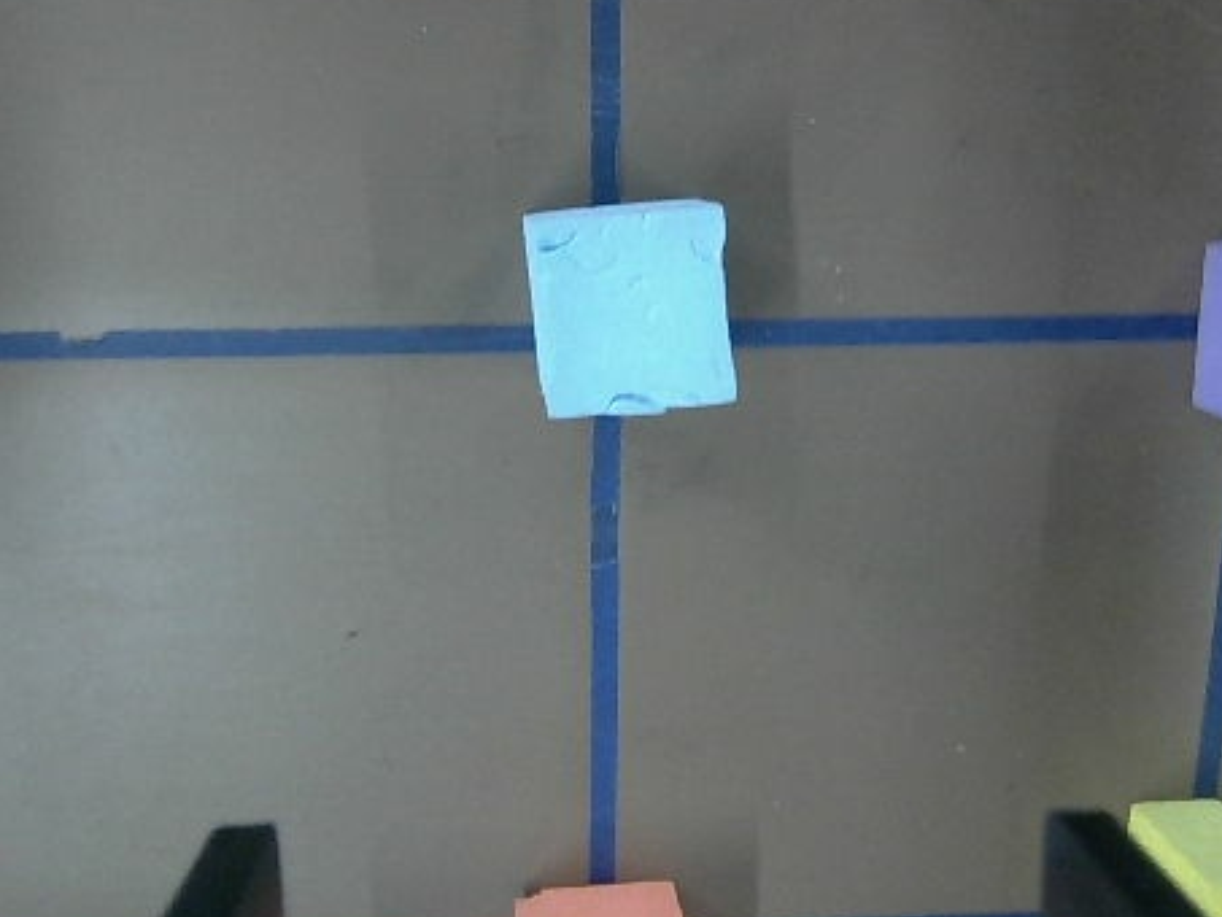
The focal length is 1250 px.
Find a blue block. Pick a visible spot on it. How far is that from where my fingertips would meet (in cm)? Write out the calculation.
Where the fingertips would meet: at (653, 842), depth ≈ 16.0 cm
Blue block: at (629, 316), depth ≈ 38.1 cm
Forward = object depth − fingertip depth = 38.1 − 16.0 = 22.1 cm
Right of the fingertips ≈ 0.9 cm
Down from the fingertips ≈ -8.0 cm
Distance = √(forward² + right² + down²) = √(22.1² + 0.9² + (-8.0)²) = 23.5 cm
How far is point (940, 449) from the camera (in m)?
0.457
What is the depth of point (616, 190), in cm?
43.3
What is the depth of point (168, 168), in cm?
42.5
